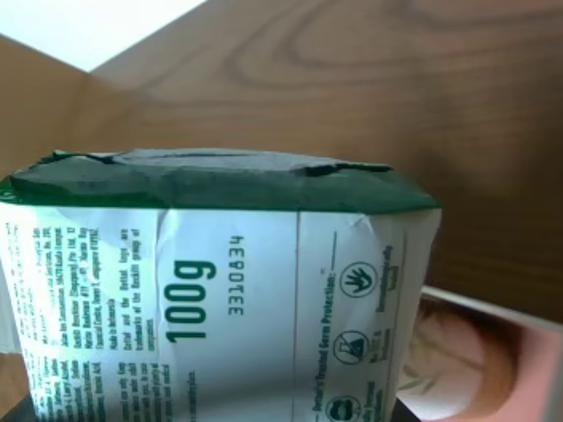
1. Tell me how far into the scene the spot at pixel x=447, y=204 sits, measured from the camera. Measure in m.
0.28 m
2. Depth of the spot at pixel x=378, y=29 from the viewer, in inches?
14 in
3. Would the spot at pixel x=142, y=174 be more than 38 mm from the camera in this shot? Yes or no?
yes
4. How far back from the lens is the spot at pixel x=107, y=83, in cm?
80 cm
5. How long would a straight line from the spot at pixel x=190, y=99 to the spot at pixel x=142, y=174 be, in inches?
20 in
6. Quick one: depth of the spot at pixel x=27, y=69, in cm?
85 cm
